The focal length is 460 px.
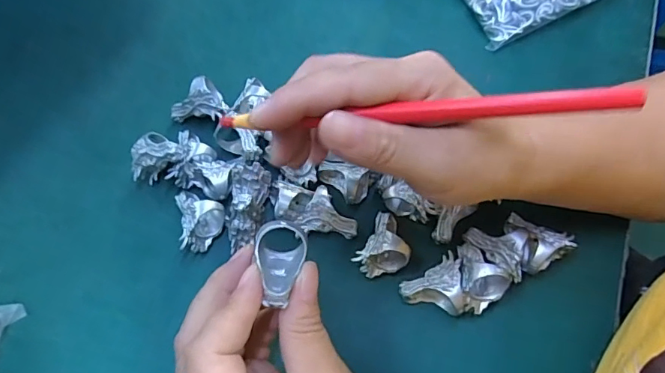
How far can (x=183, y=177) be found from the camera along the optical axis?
1.001 ft

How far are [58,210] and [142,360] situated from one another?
0.120 m

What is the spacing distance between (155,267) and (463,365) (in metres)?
0.198

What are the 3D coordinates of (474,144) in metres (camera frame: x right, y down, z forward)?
(0.060, -0.018, 0.197)

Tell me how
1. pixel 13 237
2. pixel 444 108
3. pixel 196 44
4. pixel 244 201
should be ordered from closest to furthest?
1. pixel 444 108
2. pixel 244 201
3. pixel 13 237
4. pixel 196 44

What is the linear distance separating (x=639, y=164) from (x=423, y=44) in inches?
7.04

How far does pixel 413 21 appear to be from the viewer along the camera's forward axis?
14.67 inches

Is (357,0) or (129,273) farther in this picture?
(357,0)

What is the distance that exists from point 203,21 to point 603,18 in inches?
12.72

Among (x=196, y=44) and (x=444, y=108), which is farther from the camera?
(x=196, y=44)

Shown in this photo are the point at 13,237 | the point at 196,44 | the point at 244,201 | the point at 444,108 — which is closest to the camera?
the point at 444,108

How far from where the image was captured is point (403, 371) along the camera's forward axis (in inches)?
10.65

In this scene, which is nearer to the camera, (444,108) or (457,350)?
(444,108)

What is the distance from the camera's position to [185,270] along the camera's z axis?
293mm

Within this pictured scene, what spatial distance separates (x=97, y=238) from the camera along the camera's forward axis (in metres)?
0.304

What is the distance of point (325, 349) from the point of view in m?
0.197

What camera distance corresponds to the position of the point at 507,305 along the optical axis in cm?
28.1

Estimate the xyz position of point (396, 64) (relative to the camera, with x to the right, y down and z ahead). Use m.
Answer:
(0.027, -0.051, 0.191)

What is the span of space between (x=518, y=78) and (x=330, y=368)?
0.864 feet

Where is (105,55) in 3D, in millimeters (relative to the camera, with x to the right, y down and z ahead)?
(-182, -105, 366)

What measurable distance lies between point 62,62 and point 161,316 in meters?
0.223

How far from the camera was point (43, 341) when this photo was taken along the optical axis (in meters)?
0.274

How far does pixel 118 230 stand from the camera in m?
0.306
